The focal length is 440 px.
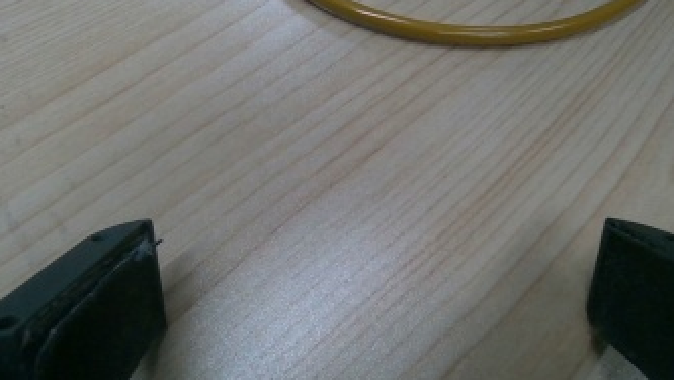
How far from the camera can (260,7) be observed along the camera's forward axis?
0.14 m

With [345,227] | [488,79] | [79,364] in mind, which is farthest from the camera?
[488,79]

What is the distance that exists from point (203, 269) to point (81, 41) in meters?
0.09

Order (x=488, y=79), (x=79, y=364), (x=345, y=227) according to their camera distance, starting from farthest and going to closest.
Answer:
1. (x=488, y=79)
2. (x=345, y=227)
3. (x=79, y=364)

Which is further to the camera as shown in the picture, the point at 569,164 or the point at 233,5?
the point at 233,5

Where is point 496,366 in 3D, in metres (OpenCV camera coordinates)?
(0.034, 0.038, 0.092)

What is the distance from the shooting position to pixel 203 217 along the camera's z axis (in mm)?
107

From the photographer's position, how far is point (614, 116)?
123mm

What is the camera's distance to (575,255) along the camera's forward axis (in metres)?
0.10

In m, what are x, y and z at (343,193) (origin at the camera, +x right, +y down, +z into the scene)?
(0.001, 0.001, 0.111)

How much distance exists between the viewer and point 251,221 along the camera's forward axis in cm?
10.7

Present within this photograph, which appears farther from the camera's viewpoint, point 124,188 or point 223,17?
point 223,17

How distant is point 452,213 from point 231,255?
54 millimetres

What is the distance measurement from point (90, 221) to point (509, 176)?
0.347 feet

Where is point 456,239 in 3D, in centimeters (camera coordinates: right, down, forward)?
(2.9, 1.2, 10.5)

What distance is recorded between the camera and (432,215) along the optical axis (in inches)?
4.27

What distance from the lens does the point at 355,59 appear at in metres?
0.13

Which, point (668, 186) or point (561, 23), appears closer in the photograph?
point (668, 186)

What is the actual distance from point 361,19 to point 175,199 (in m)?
0.08

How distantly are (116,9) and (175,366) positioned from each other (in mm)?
114

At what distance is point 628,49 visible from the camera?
0.441 ft

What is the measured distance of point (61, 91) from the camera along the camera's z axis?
4.92 inches

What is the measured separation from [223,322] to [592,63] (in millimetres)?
125
